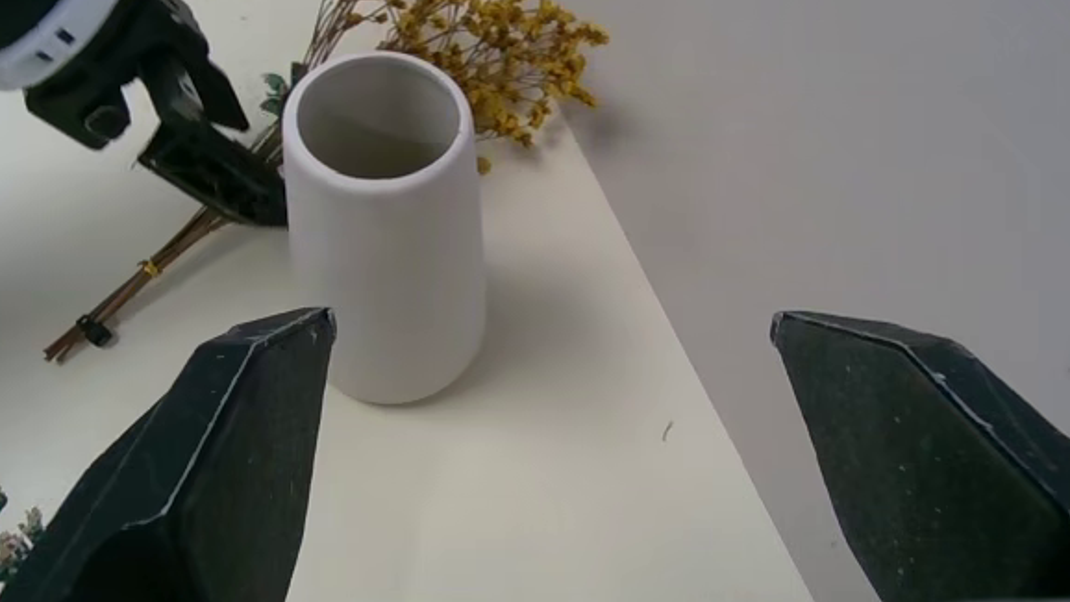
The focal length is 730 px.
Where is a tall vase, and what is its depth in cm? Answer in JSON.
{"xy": [380, 145], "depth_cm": 25.3}
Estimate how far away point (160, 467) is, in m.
0.061
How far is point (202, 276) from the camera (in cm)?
33.3
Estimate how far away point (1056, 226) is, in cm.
40.0
